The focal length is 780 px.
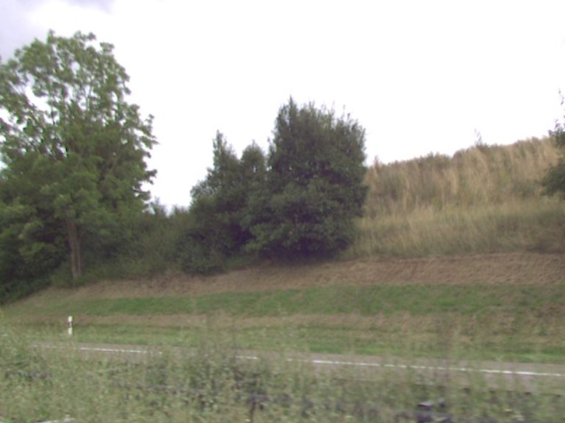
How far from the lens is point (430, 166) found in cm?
3616

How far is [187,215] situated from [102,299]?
595 cm

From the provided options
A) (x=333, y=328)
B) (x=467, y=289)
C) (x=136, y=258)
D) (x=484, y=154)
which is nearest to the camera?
(x=467, y=289)

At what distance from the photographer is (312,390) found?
5893mm

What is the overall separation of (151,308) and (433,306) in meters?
14.2

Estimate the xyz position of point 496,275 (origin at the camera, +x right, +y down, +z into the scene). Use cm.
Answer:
(646, 187, 2297)

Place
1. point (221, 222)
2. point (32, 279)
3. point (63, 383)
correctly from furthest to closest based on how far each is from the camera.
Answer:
1. point (32, 279)
2. point (221, 222)
3. point (63, 383)

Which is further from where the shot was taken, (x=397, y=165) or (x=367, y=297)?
(x=397, y=165)

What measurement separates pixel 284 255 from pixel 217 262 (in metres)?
3.77

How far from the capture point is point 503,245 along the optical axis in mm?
24121

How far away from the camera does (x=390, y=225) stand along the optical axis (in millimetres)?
29257

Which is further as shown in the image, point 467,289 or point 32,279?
point 32,279

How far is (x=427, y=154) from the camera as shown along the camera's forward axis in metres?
37.2

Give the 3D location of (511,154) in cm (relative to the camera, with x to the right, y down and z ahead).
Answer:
(969, -231, 3274)

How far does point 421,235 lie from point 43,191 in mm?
20590

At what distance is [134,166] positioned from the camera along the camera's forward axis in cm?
4072

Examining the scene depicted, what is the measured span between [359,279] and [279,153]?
575 centimetres

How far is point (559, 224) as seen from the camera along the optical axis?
23.8 meters

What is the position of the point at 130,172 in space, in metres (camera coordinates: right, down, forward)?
(-7.80, -1.88, 40.78)

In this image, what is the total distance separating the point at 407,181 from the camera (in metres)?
36.3

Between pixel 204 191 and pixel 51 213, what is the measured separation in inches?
396

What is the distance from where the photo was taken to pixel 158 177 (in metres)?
45.1

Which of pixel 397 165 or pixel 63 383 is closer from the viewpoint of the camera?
pixel 63 383
